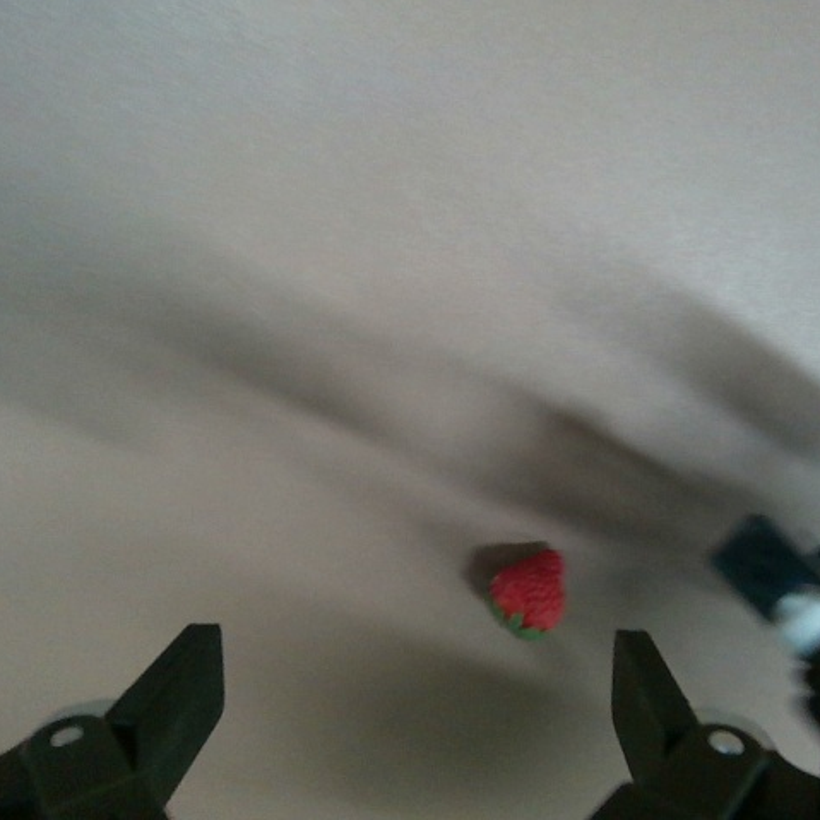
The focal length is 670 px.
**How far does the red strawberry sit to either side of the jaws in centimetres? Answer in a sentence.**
The lateral shift required before the jaws line up with the red strawberry is 3.7 centimetres to the right.

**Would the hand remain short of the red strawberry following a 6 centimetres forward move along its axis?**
Yes

